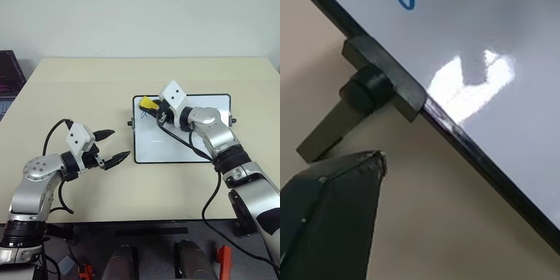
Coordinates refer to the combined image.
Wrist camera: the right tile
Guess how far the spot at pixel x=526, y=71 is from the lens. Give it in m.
0.19 metres
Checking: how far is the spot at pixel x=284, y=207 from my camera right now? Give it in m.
0.08 metres
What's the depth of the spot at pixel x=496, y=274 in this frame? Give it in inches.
8 inches
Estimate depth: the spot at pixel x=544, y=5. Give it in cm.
20 centimetres
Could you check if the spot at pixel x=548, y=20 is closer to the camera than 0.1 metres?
no
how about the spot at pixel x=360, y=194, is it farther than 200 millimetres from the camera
no
